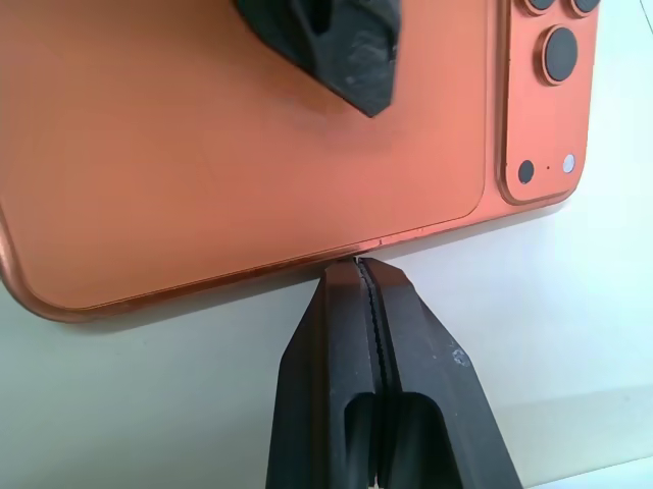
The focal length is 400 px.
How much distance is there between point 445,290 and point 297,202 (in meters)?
0.050

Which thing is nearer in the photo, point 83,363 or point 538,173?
point 83,363

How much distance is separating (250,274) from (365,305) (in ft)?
0.094

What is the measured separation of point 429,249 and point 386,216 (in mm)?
20

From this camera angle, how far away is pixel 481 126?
0.107m

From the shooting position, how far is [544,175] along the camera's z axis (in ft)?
0.388

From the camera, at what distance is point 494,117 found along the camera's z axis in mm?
108

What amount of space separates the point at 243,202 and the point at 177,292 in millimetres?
24

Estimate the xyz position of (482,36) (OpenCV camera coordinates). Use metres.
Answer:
(0.041, -0.053, 0.101)

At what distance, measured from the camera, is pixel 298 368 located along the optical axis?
6.4 centimetres

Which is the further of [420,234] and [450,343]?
[420,234]

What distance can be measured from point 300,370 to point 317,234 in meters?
0.035

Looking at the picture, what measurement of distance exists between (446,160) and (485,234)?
3.0 centimetres

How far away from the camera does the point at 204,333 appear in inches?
3.42

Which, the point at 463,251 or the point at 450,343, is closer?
the point at 450,343

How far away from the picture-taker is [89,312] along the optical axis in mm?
80

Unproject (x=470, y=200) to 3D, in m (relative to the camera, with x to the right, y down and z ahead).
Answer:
(0.041, -0.012, 0.110)

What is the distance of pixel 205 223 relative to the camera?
0.082 metres

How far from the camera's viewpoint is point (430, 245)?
4.39 inches

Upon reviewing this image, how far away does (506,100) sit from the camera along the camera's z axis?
4.22 inches

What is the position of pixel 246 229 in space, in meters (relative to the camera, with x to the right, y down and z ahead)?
(-0.016, -0.003, 0.085)
